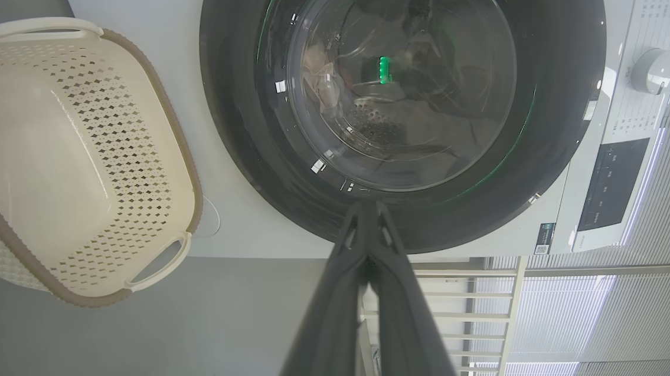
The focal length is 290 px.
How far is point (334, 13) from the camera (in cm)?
36.6
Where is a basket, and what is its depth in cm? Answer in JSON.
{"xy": [99, 186], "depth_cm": 43.5}
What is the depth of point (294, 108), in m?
0.401
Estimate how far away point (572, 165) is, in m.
0.411
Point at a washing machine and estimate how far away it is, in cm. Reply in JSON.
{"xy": [443, 83], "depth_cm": 38.4}
